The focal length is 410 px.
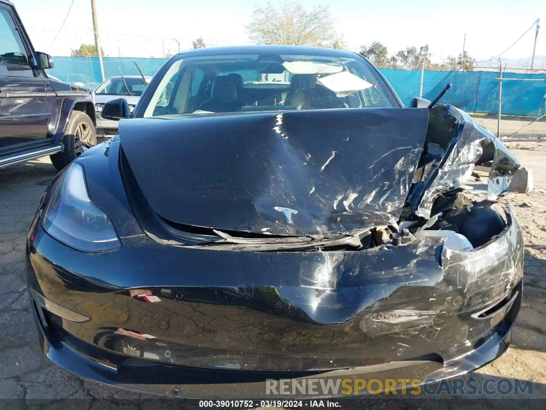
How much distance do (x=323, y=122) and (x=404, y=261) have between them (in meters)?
0.82

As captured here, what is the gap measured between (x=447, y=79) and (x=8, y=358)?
18758 millimetres

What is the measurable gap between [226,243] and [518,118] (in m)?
18.3

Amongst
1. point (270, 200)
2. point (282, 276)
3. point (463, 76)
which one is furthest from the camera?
point (463, 76)

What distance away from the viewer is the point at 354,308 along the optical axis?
1315mm

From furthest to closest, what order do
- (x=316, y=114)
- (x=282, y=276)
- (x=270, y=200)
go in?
(x=316, y=114) → (x=270, y=200) → (x=282, y=276)

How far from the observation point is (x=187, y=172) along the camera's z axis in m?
1.73

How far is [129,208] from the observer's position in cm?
158

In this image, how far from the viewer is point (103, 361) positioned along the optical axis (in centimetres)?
145

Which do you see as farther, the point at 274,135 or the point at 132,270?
the point at 274,135

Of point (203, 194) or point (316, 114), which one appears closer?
point (203, 194)

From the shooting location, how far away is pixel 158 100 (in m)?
2.68

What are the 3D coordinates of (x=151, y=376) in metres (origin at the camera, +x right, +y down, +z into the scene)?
(-0.42, 0.59, 1.41)

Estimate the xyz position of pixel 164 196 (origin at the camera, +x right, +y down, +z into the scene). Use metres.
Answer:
(-0.43, -0.03, 1.63)

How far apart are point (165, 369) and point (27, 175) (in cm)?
551

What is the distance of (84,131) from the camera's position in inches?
235

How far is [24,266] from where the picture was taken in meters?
2.87

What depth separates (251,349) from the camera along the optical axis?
1.36m

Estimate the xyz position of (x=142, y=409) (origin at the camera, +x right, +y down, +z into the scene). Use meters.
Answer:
(-0.55, 0.87, 1.73)

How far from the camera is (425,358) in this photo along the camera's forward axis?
4.75 ft

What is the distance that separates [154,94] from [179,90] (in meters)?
0.18

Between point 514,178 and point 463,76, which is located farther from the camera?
point 463,76

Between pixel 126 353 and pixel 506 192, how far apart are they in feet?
6.24
